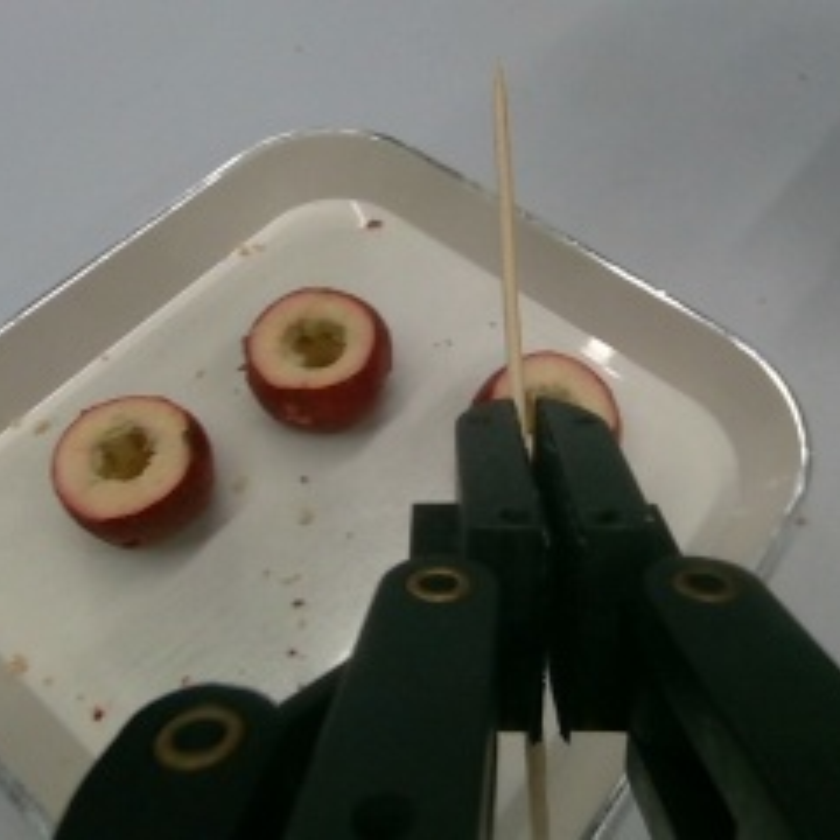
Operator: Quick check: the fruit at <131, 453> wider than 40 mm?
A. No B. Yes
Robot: A
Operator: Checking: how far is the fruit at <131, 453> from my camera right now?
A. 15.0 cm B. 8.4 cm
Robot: A
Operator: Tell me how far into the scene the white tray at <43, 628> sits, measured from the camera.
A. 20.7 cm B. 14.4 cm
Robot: B
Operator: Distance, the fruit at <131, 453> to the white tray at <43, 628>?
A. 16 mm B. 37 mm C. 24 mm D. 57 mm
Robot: B
